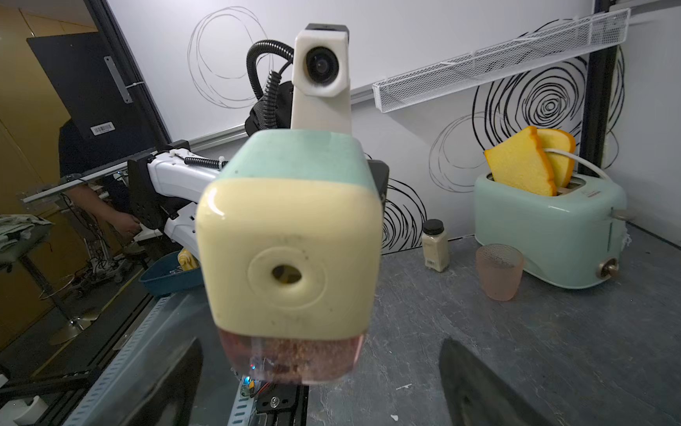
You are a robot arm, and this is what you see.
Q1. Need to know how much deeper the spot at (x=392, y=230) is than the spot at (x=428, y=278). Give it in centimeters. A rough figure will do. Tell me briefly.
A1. 16 centimetres, approximately.

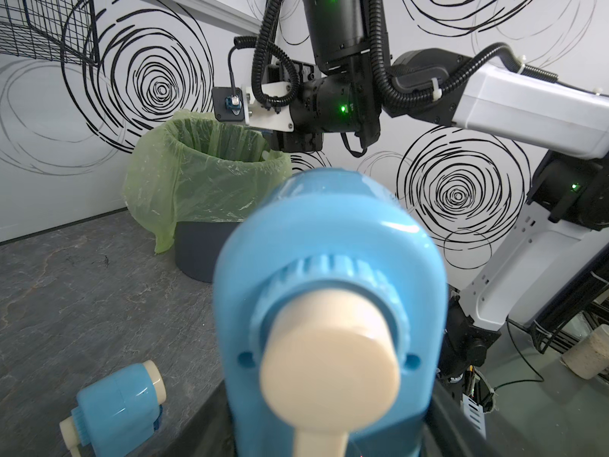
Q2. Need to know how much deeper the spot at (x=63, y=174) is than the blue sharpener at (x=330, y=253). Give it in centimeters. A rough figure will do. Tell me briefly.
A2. 48 centimetres, approximately.

